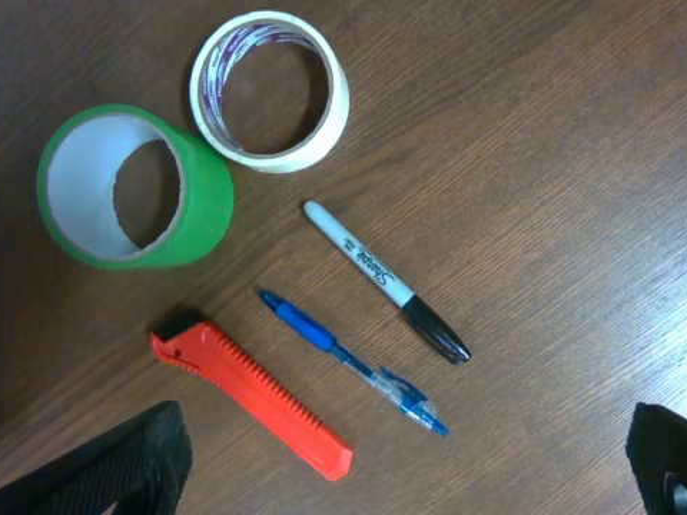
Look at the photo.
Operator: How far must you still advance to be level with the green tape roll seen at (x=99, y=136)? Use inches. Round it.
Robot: About 8 in
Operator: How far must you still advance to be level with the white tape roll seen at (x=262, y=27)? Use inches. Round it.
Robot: About 9 in
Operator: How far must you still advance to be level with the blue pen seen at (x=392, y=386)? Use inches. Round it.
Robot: About 6 in
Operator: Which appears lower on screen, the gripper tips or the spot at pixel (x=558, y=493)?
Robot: The spot at pixel (x=558, y=493)
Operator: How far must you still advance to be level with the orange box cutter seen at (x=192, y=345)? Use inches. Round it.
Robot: About 6 in
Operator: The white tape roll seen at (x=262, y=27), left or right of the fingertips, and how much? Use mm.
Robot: Left: 91 mm
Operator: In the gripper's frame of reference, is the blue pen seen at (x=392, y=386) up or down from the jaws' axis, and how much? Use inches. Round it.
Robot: Down: 5 in
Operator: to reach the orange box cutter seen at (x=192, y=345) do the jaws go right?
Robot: No
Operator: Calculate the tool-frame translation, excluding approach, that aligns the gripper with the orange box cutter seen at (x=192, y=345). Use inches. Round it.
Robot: Left: 5 in; down: 4 in
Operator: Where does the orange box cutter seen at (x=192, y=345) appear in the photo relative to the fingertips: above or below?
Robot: Above
